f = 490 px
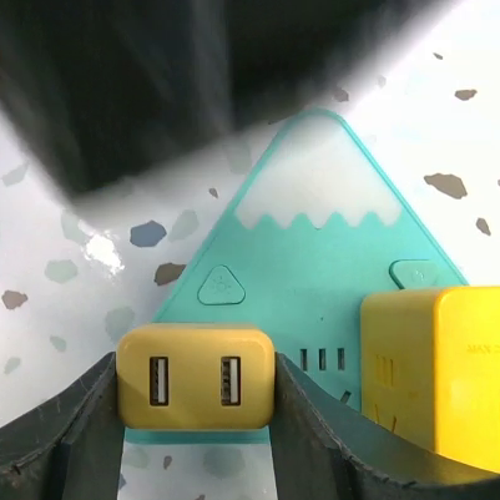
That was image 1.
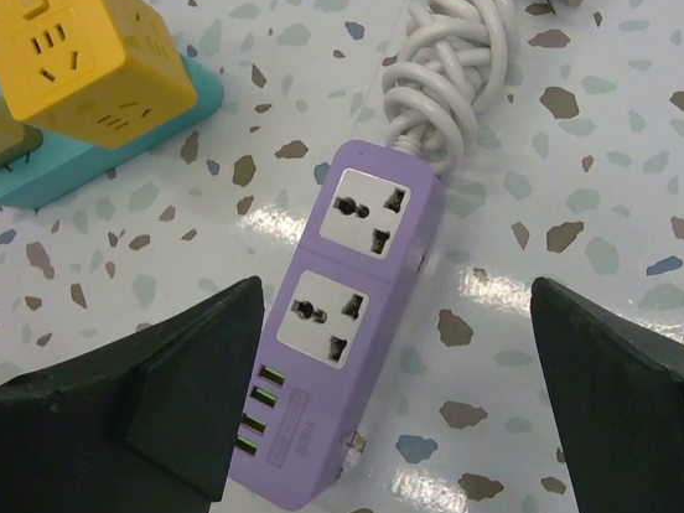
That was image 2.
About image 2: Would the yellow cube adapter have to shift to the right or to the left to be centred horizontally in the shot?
right
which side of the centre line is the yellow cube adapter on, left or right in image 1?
right
